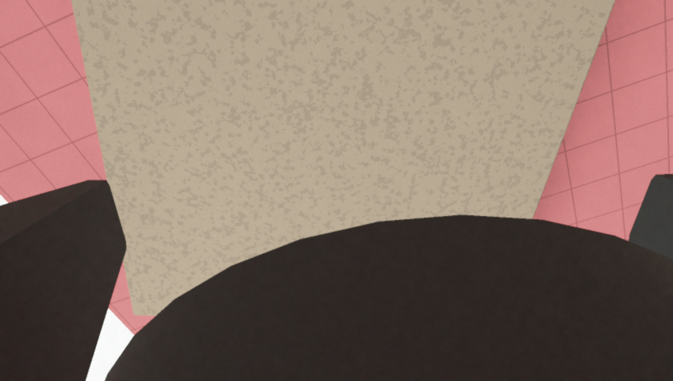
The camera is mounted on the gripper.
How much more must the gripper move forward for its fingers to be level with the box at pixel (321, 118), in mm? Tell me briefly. Around 85 millimetres forward.
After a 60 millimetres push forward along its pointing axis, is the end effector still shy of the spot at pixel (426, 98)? yes
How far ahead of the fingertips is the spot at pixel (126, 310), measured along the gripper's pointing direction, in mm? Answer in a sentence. That'd be 108 millimetres.
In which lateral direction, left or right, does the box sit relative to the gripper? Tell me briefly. Easy: left.
